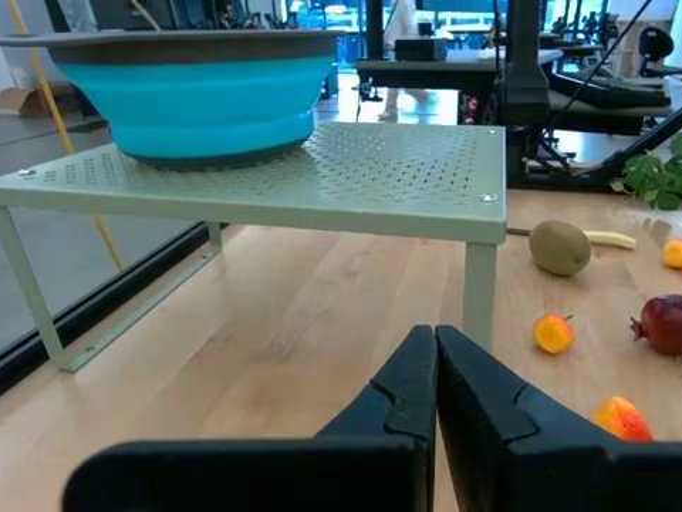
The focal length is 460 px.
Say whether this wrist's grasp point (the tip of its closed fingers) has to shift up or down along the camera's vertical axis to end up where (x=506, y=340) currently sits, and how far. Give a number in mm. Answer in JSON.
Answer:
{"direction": "down", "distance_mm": 49}

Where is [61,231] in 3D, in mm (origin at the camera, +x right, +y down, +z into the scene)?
(-1661, -148, 2922)

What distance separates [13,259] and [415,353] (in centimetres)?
33.6

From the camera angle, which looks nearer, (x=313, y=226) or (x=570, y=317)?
(x=313, y=226)

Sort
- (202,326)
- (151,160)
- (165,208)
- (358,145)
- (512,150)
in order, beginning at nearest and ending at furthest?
(165,208) < (151,160) < (358,145) < (202,326) < (512,150)

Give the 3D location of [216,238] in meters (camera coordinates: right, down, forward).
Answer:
(-0.144, -0.021, 0.557)

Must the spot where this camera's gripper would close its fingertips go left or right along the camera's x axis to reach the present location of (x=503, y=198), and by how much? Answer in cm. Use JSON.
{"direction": "right", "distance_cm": 6.2}

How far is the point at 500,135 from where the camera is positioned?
1.148ft

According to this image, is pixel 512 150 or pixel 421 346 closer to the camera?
pixel 421 346

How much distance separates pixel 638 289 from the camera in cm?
41.7

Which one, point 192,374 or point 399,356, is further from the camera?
point 192,374

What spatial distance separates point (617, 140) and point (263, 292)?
925 mm

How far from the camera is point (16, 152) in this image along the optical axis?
471.2cm

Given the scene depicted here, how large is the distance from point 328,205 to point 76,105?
6500 millimetres

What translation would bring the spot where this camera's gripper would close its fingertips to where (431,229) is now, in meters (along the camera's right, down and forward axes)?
(0.022, -0.033, 0.109)

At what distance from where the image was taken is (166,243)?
54.4cm

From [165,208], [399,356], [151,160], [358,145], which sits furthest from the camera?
[358,145]

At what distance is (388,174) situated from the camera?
278mm

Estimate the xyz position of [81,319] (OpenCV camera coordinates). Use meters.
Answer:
(-0.224, 0.055, 0.422)

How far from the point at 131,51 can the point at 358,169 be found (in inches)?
5.31

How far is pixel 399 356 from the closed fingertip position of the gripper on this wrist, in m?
0.024

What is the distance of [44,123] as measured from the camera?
5.656 m

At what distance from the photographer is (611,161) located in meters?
0.646

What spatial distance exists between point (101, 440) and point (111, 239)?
2.720 metres

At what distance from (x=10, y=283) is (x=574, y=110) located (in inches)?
100.38

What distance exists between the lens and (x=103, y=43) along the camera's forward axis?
9.51 inches

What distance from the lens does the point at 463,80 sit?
1.094 metres
